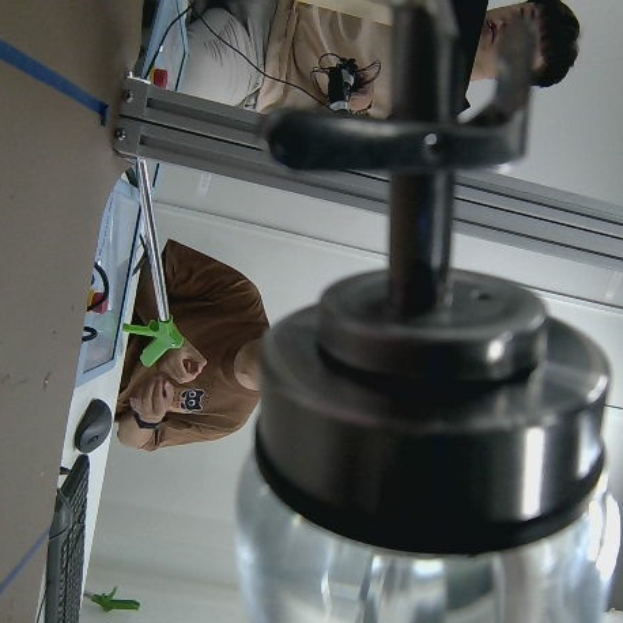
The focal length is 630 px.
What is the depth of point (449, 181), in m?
0.20
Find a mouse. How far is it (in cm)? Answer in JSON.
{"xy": [93, 429], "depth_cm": 106.0}
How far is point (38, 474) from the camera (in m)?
0.55
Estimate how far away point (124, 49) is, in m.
0.53
